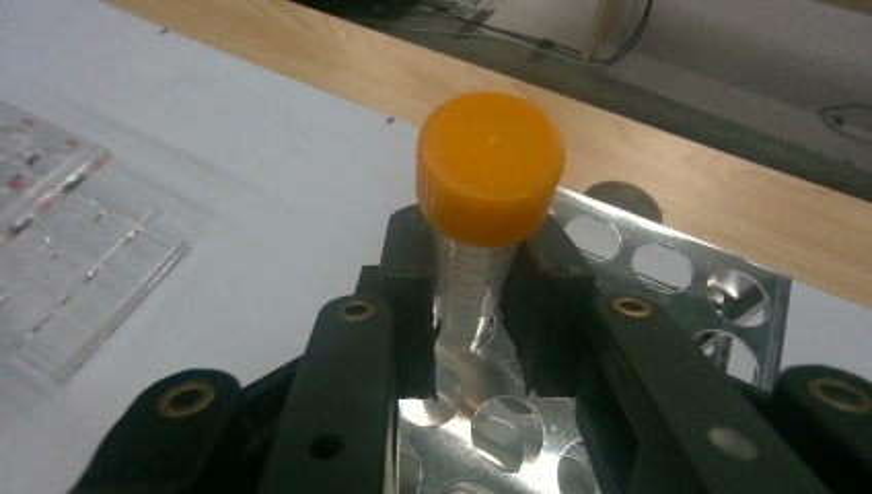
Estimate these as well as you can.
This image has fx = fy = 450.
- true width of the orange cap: 0.02 meters
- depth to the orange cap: 0.06 meters
